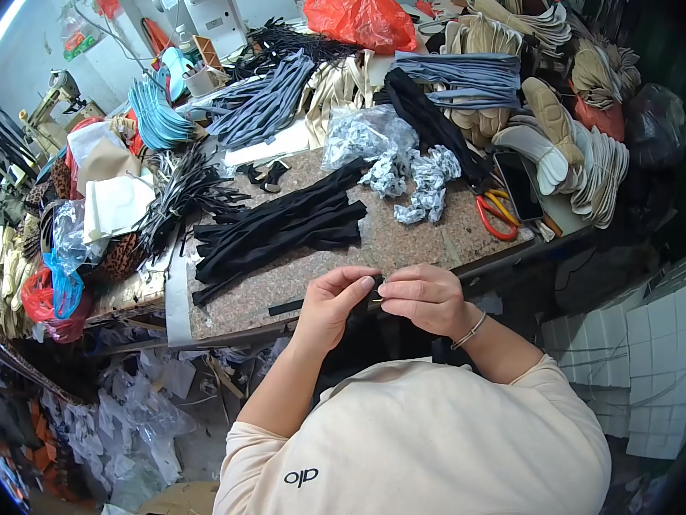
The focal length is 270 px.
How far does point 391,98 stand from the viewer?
1.603 ft

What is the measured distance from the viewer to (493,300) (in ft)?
3.395

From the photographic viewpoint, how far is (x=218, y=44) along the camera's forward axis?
0.615 metres

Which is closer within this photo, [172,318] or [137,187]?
[172,318]

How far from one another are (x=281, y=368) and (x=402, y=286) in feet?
0.565

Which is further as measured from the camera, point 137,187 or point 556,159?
point 137,187

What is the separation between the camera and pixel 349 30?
19.18 inches

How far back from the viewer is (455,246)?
0.437 meters

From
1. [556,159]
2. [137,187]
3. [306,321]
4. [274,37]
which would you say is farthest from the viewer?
[274,37]

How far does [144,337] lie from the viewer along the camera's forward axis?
3.480ft

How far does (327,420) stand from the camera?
233mm

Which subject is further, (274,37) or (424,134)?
(274,37)

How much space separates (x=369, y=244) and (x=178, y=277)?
39.5cm

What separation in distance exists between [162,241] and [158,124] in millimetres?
355

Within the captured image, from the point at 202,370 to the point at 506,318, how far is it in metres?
1.485

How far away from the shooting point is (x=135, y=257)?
0.481 metres

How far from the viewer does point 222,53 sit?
2.129 feet

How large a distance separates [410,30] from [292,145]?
17.50 inches

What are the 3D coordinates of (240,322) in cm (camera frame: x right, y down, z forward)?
(-17.7, 11.4, 42.5)

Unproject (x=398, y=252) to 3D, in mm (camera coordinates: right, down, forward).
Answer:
(94, -9, 444)

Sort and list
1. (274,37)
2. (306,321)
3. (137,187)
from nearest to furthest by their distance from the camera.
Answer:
1. (306,321)
2. (137,187)
3. (274,37)

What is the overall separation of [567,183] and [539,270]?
78.6 centimetres

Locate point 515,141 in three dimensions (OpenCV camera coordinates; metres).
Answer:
(0.349, -0.229, 0.409)
